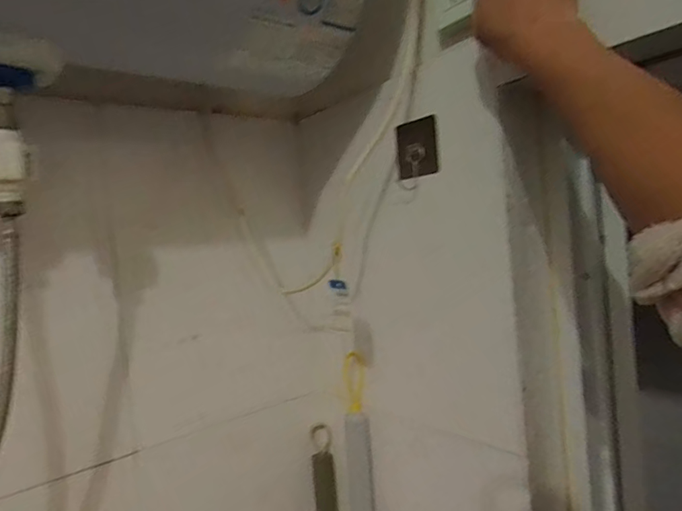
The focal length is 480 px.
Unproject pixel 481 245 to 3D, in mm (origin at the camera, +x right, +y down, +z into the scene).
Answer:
(155, -12, 528)

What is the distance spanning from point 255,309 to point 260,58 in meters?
0.38

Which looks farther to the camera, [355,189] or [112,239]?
[355,189]

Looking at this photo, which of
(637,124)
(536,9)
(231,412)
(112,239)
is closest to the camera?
(637,124)

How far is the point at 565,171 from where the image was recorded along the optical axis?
0.54 m

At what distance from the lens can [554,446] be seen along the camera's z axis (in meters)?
0.57

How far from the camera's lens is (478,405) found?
1.850 ft

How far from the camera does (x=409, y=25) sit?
22.43 inches

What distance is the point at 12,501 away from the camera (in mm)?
531

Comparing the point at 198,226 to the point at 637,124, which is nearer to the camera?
the point at 637,124

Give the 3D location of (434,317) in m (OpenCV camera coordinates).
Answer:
(0.117, 0.078, 0.601)

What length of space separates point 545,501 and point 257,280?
0.49 meters

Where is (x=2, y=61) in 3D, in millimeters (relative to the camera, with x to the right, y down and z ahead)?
(-288, -165, 406)

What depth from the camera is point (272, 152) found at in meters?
0.75

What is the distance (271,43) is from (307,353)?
490 mm

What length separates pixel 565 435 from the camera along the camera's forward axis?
56.7cm

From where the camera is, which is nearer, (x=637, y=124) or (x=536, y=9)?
(x=637, y=124)

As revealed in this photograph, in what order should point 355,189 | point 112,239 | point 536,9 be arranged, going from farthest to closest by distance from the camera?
point 355,189 > point 112,239 > point 536,9

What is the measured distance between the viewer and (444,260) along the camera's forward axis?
1.874 feet

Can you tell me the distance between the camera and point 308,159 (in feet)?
2.54

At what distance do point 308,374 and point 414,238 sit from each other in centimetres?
33.4

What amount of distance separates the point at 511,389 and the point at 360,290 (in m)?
0.25

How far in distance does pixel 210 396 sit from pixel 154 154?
357 millimetres
